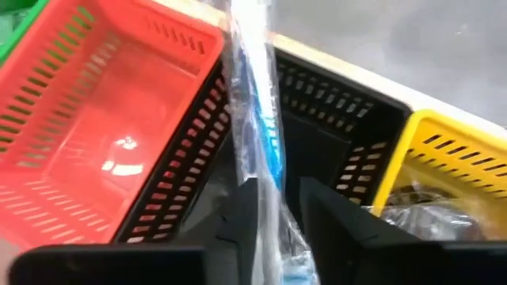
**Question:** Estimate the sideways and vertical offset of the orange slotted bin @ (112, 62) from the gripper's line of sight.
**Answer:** 12.9 cm left; 4.4 cm up

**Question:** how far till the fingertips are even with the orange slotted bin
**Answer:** 11.8 cm

